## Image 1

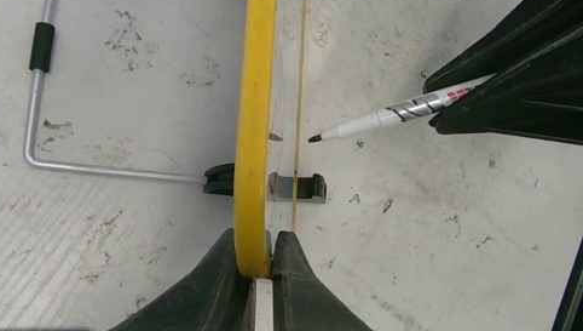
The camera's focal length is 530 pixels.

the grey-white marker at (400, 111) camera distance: 25.2 centimetres.
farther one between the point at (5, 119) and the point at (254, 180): The point at (5, 119).
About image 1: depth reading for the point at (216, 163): 31.1 centimetres.
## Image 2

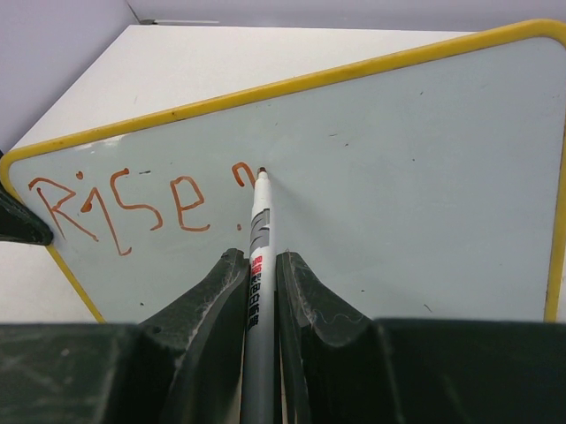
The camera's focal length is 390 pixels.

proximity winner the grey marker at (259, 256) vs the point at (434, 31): The grey marker at (259, 256).
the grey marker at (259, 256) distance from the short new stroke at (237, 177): 7.6 centimetres.
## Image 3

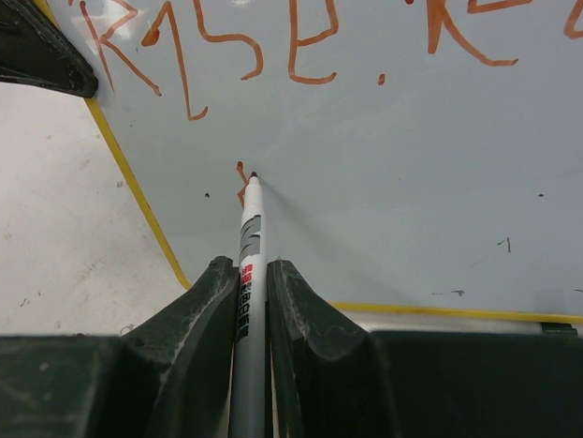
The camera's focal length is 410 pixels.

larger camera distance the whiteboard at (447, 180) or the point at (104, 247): The point at (104, 247).
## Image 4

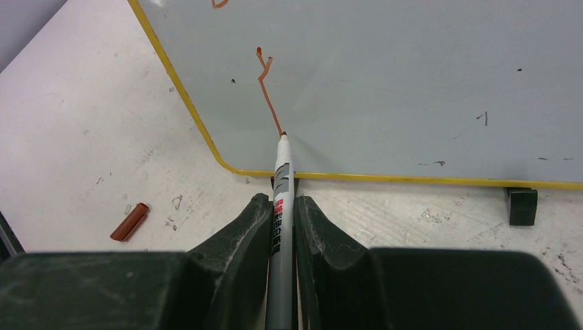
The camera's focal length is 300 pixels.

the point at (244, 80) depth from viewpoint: 18.7 centimetres.
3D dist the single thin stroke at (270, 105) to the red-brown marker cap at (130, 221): 19.2 centimetres.
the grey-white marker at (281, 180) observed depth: 15.0 centimetres.
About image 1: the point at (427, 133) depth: 37.0 centimetres.
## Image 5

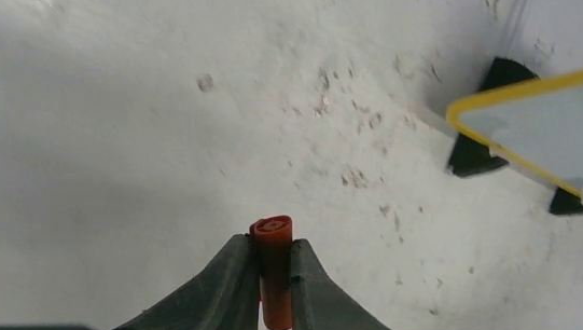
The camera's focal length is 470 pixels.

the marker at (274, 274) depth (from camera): 14.2 centimetres.
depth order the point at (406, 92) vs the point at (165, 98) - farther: The point at (406, 92).
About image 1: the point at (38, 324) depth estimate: 26.0 centimetres.
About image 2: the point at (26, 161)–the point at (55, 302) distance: 27.1 centimetres.
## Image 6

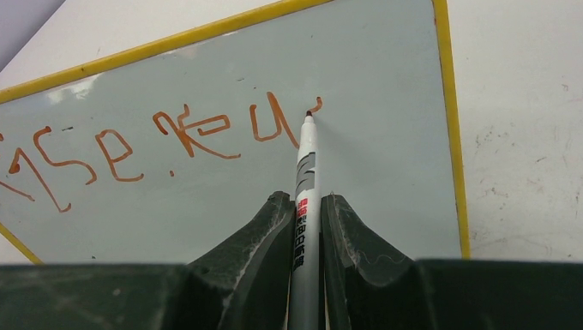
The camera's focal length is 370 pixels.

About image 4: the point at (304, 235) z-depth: 9.1 centimetres.
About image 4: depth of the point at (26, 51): 50.1 centimetres.
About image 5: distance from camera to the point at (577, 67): 35.7 centimetres.
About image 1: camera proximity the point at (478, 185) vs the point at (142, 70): The point at (142, 70).
